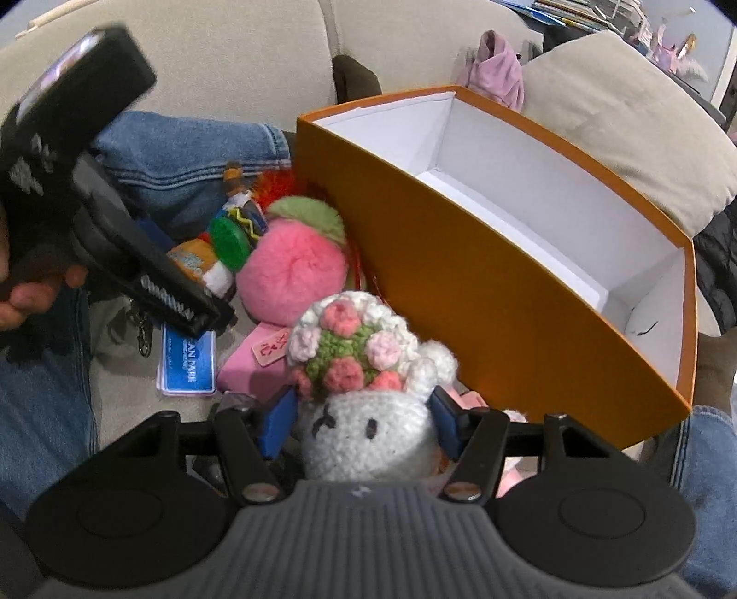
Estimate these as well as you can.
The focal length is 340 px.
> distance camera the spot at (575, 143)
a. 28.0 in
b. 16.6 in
b.
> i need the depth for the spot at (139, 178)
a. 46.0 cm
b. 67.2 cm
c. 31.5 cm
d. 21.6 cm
d.
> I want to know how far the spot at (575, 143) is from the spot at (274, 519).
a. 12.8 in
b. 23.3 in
b.
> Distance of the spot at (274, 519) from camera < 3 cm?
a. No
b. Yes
a.
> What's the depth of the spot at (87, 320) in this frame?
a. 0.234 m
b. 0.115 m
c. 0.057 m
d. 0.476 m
a.
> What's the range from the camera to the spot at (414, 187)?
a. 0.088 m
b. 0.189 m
b.
